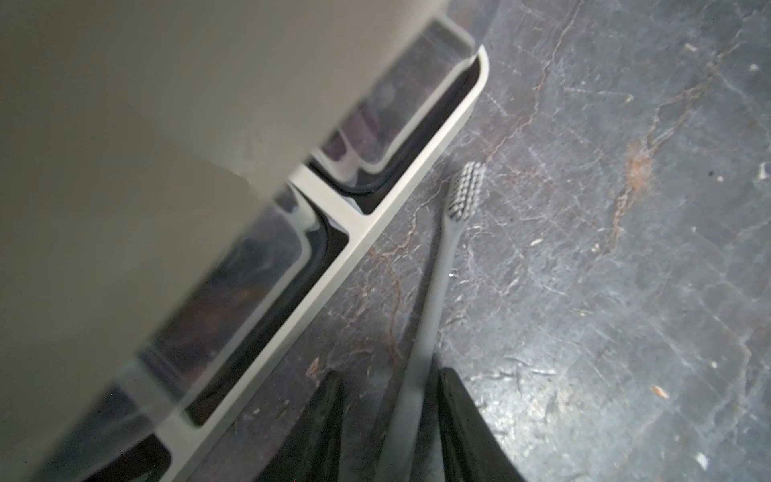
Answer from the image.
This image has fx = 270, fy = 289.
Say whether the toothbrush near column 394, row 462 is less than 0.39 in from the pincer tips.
no

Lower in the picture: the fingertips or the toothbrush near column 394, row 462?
the toothbrush near column 394, row 462

